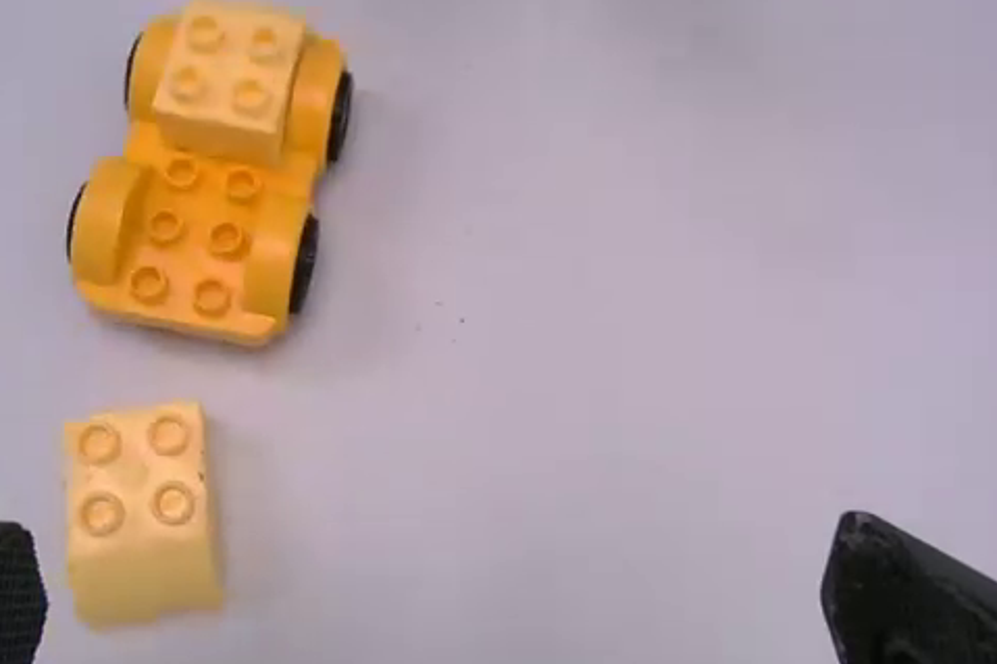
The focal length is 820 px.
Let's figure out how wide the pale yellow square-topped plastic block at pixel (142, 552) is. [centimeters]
around 3.2 centimeters

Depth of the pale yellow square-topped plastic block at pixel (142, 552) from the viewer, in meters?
around 0.183 meters

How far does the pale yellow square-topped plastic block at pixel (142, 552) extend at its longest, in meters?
around 0.048 meters

